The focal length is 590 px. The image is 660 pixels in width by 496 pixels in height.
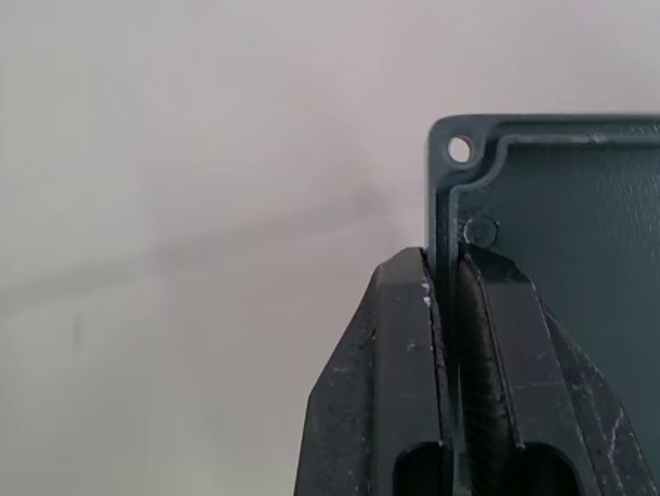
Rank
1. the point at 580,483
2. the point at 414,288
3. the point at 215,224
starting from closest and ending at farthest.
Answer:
the point at 580,483, the point at 414,288, the point at 215,224

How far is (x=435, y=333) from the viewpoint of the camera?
0.231 feet

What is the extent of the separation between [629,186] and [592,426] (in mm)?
55

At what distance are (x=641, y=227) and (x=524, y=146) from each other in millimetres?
27

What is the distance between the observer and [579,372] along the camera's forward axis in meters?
0.063

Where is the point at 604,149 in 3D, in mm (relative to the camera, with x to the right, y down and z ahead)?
(48, -17, 97)

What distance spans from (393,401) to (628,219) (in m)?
0.061

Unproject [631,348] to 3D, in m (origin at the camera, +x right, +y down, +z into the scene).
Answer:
(0.053, 0.018, 0.098)

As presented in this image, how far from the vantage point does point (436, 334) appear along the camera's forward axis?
7.0 centimetres

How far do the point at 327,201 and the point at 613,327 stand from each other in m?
0.123

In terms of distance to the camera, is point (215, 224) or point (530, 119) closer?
point (530, 119)

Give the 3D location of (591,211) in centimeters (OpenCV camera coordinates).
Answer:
(4.5, -0.6, 9.7)

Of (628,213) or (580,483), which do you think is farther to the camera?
(628,213)

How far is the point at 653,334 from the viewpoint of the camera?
3.89 inches

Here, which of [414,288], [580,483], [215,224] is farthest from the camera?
[215,224]

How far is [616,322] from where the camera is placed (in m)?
0.098

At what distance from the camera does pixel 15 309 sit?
187 mm

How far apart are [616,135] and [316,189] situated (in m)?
0.129

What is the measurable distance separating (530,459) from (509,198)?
5.0 centimetres

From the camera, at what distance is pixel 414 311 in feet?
0.241

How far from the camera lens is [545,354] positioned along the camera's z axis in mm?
65

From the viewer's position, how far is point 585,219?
0.317 feet
